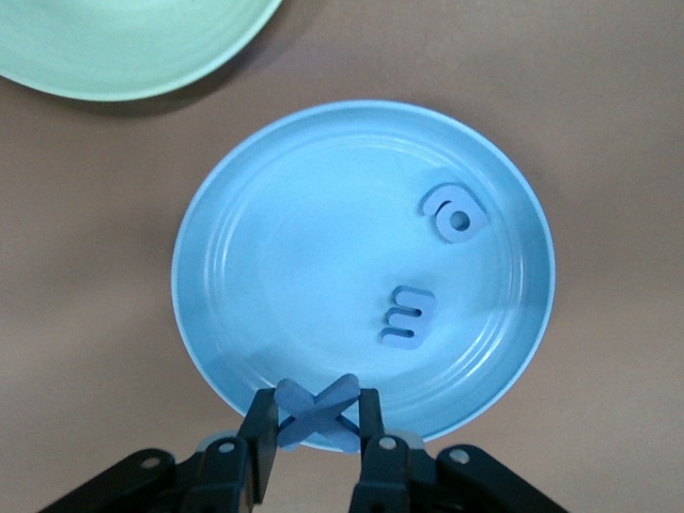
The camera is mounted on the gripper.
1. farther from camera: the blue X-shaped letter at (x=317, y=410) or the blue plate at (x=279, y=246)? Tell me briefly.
Looks like the blue plate.
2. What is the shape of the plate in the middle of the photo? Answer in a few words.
Round, like a circle
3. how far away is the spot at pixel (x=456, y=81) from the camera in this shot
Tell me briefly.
Around 20.4 cm.
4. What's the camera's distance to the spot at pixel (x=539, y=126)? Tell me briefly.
Roughly 21.1 cm from the viewpoint.
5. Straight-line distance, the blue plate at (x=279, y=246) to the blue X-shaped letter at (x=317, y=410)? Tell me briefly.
Roughly 10.5 cm in a straight line.
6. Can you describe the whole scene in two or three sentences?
A black two-fingered gripper holds a blue X-shaped piece over the edge of a blue plate. Two other blue letter-shaped pieces lie on the plate. Part of a pale green plate shows in the top left corner, and everything is set on a plain brownish surface.
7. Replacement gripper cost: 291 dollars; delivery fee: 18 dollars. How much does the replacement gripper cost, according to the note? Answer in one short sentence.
The replacement gripper costs 291 dollars.
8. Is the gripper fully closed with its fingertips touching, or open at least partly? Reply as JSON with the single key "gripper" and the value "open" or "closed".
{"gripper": "open"}
